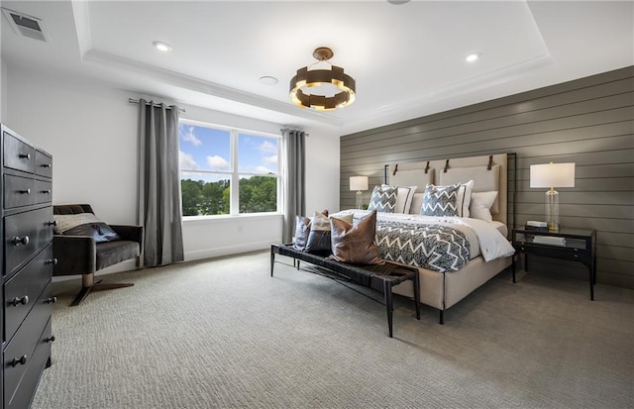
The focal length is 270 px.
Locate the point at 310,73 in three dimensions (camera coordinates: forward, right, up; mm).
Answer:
(2559, -61, 1231)

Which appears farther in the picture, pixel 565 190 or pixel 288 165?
pixel 288 165

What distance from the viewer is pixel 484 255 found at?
8.81ft

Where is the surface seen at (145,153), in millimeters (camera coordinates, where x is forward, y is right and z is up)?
(3727, -2356, 692)

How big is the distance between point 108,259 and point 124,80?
85.3 inches

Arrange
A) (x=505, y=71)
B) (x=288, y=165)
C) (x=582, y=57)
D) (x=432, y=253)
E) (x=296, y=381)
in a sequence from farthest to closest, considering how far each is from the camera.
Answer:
(x=288, y=165) → (x=505, y=71) → (x=582, y=57) → (x=432, y=253) → (x=296, y=381)

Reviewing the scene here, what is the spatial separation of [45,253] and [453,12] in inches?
129

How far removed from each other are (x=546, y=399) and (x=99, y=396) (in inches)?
90.7

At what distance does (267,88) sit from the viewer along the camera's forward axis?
3854 millimetres

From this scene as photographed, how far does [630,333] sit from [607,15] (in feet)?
7.97

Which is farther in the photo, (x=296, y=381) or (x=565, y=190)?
(x=565, y=190)

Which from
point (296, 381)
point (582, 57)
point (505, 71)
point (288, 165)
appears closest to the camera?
point (296, 381)

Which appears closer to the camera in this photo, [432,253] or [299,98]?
[432,253]

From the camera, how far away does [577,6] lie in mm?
2031

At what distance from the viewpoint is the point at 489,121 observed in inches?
156

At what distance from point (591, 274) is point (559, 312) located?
628 mm

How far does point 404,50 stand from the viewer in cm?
282

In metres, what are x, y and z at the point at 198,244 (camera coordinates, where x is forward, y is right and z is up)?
(4.30, -1.87, -0.63)

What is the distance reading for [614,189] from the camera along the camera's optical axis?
9.86 ft

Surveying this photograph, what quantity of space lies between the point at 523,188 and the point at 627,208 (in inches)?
37.7

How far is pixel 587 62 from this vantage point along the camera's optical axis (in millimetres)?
2844

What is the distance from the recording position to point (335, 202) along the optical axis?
635 cm

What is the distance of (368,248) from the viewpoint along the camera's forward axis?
7.87ft
